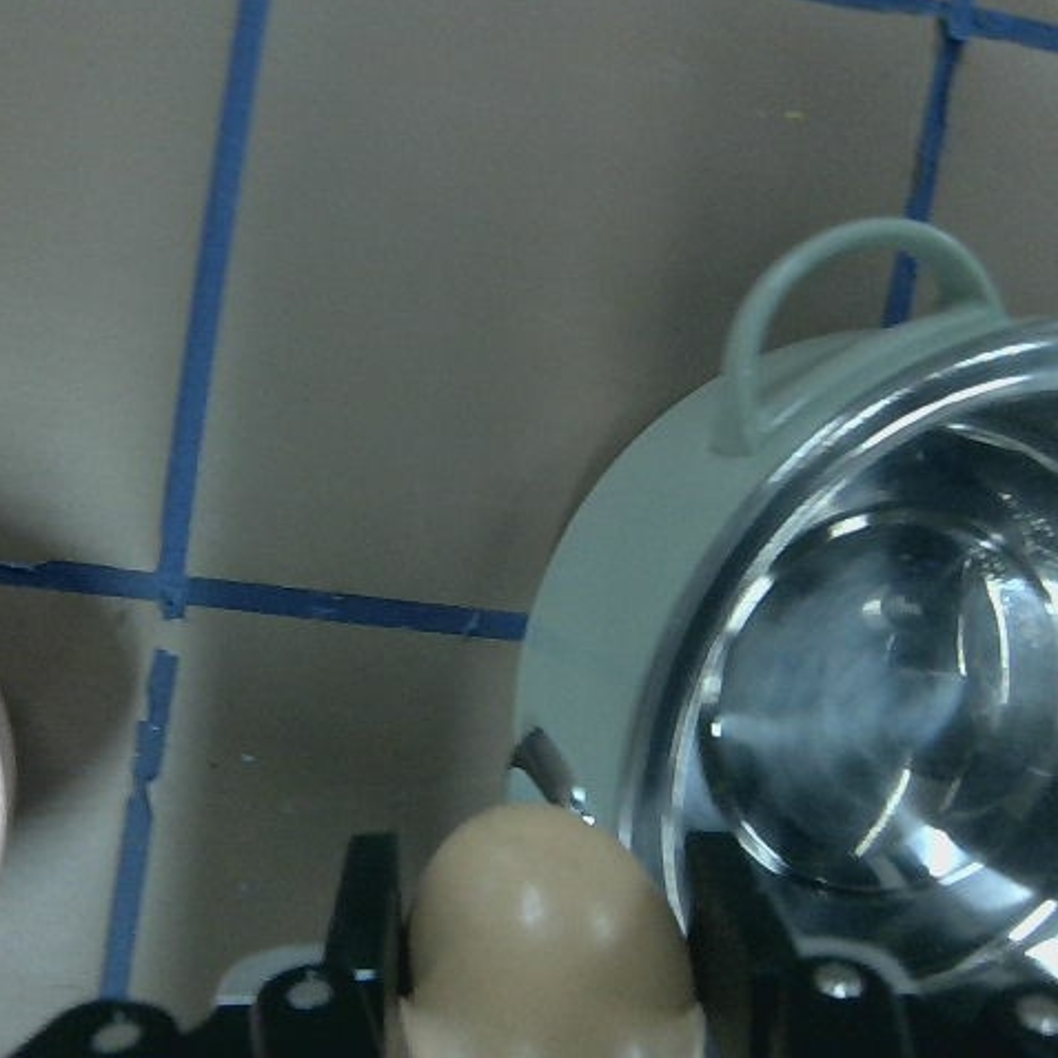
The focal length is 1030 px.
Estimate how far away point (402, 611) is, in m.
0.36
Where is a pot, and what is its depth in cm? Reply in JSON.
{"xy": [846, 615], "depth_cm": 34.4}
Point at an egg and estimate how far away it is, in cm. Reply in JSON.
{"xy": [546, 937], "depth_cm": 13.7}
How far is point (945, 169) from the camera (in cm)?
37.3
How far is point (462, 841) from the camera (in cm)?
15.1
